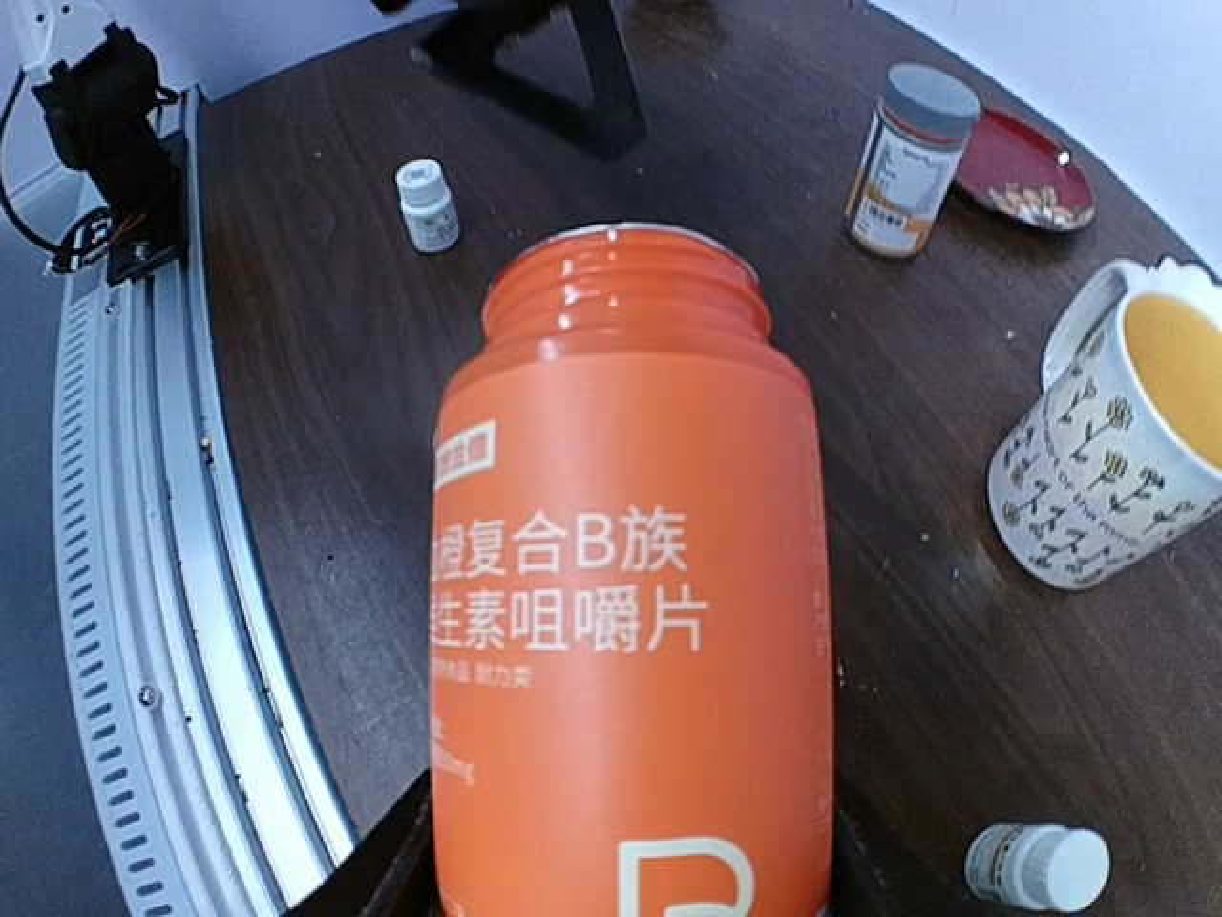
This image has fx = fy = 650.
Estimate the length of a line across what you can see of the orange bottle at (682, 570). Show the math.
Physical size: about 4.5 cm
Edges: (432, 570), (825, 570)
Size in pixels = 825 - 432 = 393 px
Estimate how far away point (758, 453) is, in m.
0.067
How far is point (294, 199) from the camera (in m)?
0.395
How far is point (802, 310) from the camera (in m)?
0.334
